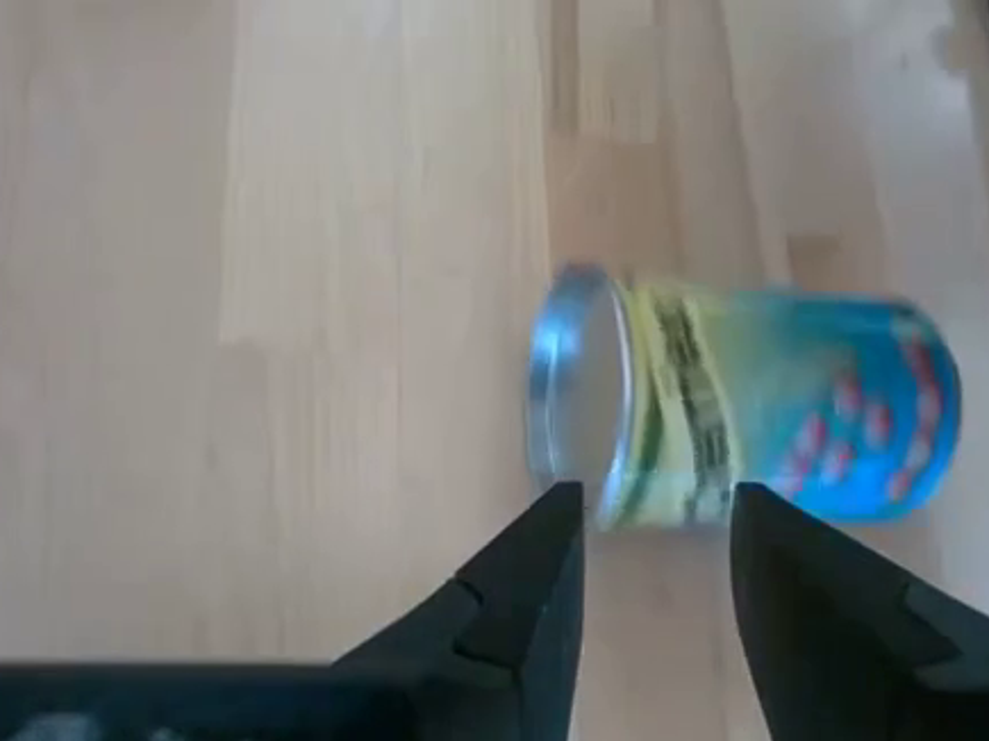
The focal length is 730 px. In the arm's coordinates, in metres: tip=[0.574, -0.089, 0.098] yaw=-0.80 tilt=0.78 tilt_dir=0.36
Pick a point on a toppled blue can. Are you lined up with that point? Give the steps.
Toppled blue can: at (767, 410)
Where the gripper would land if lowered straight down: (489, 585)
Offset right in the image ≈ 0.043 m
Offset up in the image ≈ 0.033 m
Image right, in the arm's axes = (cos(yaw), sin(yaw)) = (cos(-0.80), sin(-0.80)) = (0.697, -0.717)
Image up, in the arm's axes = (-sin(yaw), cos(yaw)) = (0.717, 0.697)
Move = offset right × image right + offset up × image up = 0.043 × (0.697, -0.717) + 0.033 × (0.717, 0.697) = (0.054, -0.008) m
Goal = tip + move = (0.574, -0.089) + (0.054, -0.008) = (0.628, -0.097) m
Length of the move = √(0.054² + (-0.008)²) = 0.055 m
Lined up (within 0.02 m)? 0.055 ≥ 0.02, so no
